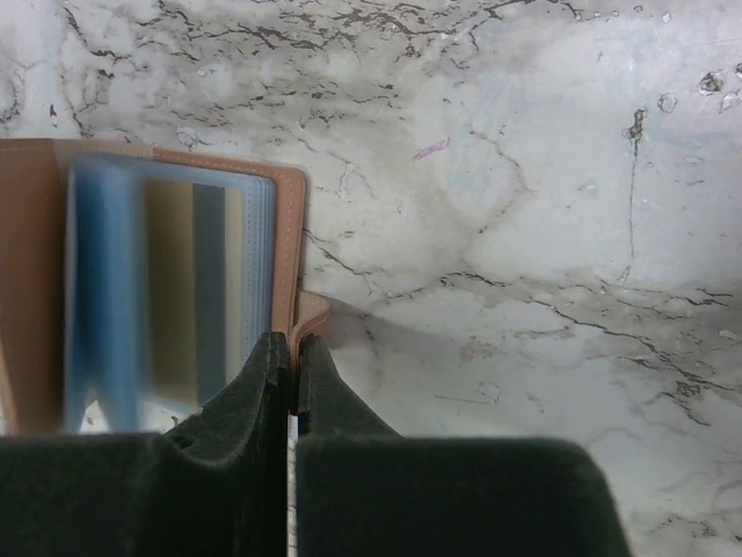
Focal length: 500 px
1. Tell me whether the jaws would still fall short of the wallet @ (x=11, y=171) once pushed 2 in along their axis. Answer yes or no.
No
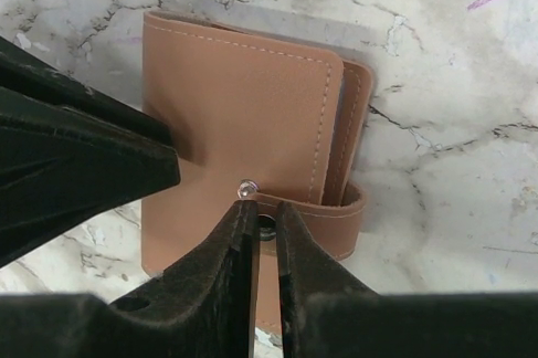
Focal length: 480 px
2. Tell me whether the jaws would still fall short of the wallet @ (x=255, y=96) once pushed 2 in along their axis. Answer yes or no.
No
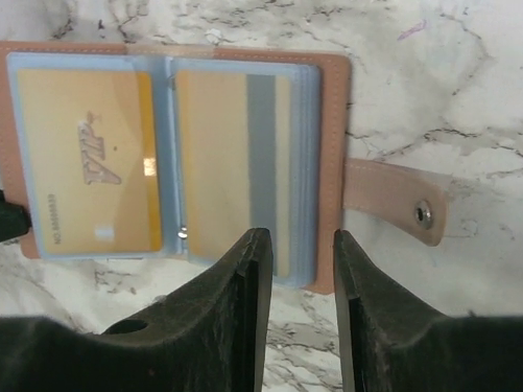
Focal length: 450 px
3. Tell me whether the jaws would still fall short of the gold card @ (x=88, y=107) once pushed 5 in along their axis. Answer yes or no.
No
